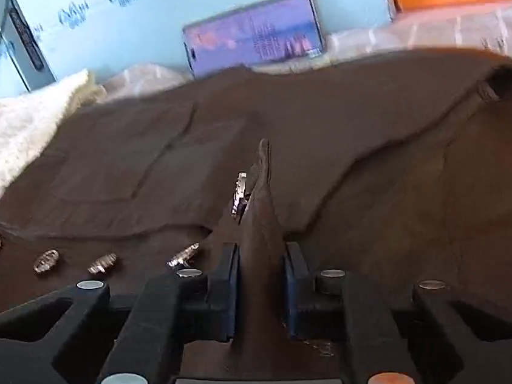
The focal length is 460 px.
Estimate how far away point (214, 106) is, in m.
0.40
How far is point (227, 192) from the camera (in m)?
0.28
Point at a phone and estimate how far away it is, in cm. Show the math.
Position in the image: (279, 29)
Edge pixels: (186, 52), (317, 21)
Apparent size = √((317 − 186)² + (52 − 21)²) = 135 px
Physical size ≈ 16.5 cm
Depth = focal length × physical size / apparent size = 460 × 16.5 / 135 = 56.2 cm
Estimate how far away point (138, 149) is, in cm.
38.9
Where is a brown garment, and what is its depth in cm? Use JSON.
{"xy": [421, 163], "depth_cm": 22.9}
